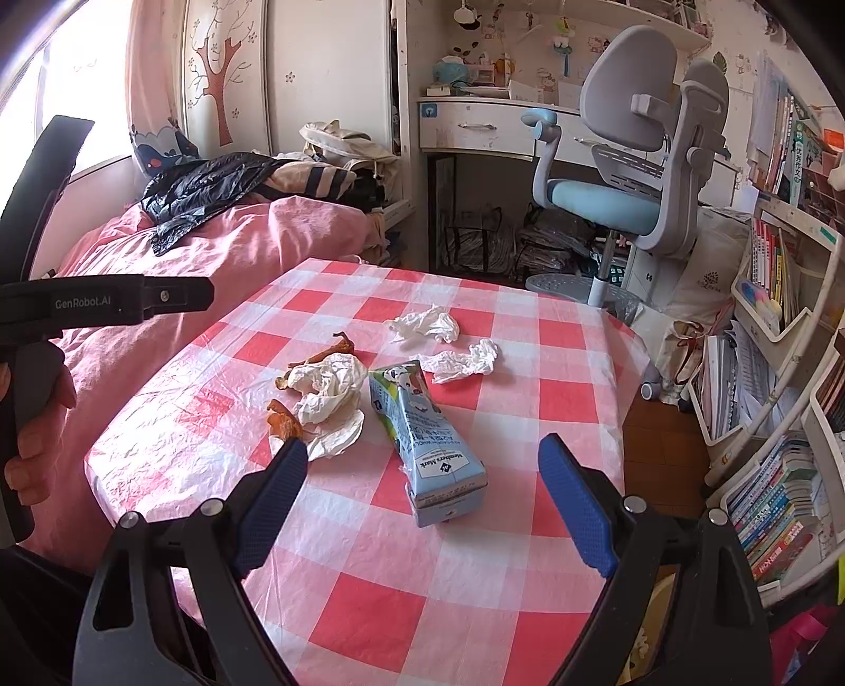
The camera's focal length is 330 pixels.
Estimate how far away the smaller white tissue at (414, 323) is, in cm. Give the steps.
Physical span ~ 7.9 cm
Endpoints: (384, 323), (457, 324)
Span in pixels = sqrt((457 - 384)**2 + (324 - 323)**2) = 73 px
Depth = focal length * physical span / span in pixels = 330 * 7.9 / 73 = 35.7 cm
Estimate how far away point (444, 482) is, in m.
0.165
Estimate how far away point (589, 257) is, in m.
1.277
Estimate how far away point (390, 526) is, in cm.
19.3
